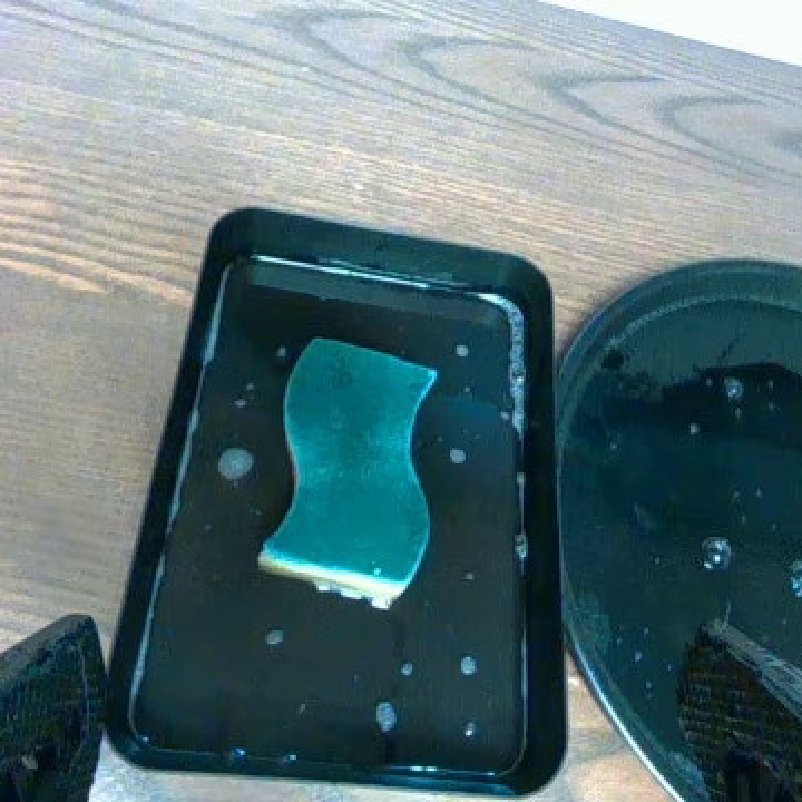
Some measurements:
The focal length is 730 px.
> From the hand camera, give the rectangular tray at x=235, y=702's vertical offset from the gripper centerline. [cm] A rough figure will do. Write numbers in words.
down eighteen centimetres
> Along the gripper's forward direction, how far do the fingertips have left to the rectangular tray? [cm] A rough figure will do. Write numbers in words.
fifteen centimetres
> Which direction and how far sideways to align the fingertips with the rectangular tray? [cm] A rough figure will do. Write numbers in words.
left seven centimetres
